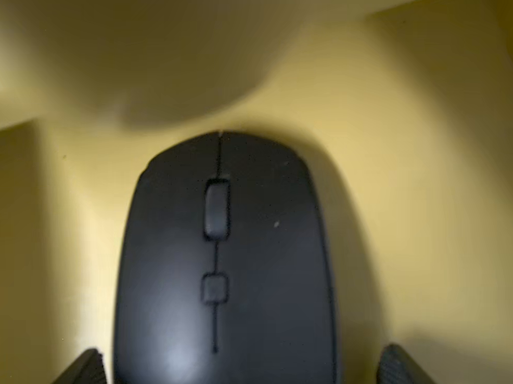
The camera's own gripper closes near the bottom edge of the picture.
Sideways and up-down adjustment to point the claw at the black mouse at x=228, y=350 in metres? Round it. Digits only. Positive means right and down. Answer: (+0.00, -0.02)
